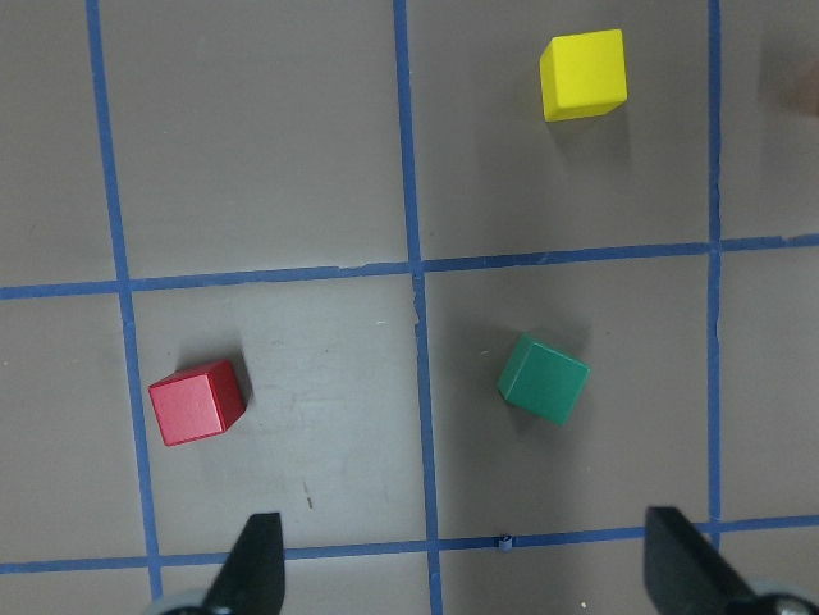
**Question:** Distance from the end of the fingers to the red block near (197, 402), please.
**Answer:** 332 millimetres

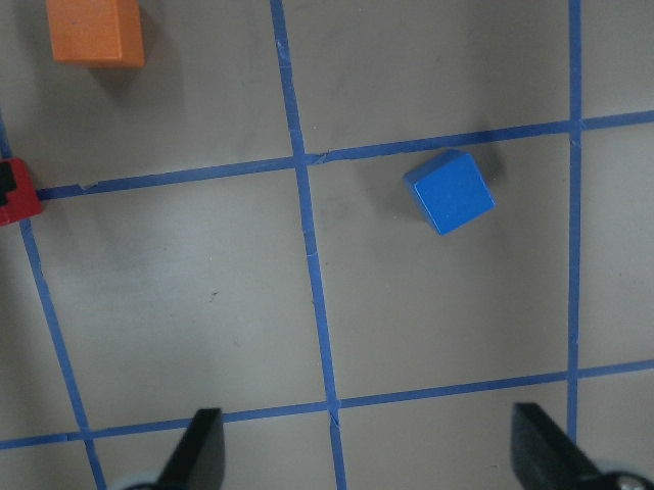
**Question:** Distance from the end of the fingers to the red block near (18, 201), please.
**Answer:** 357 millimetres

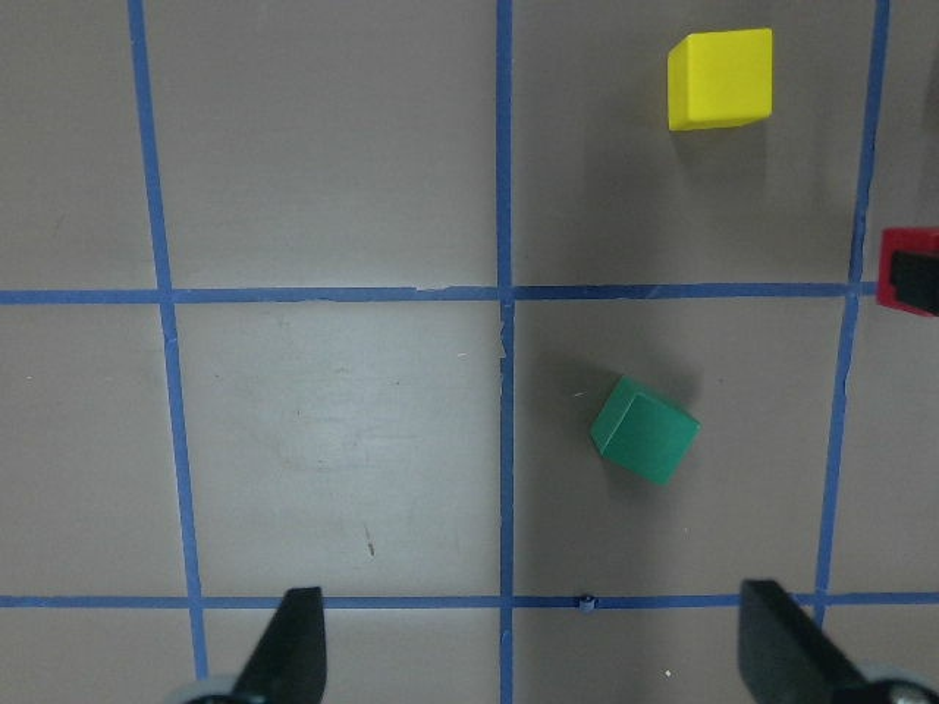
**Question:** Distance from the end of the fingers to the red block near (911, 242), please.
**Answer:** 369 millimetres

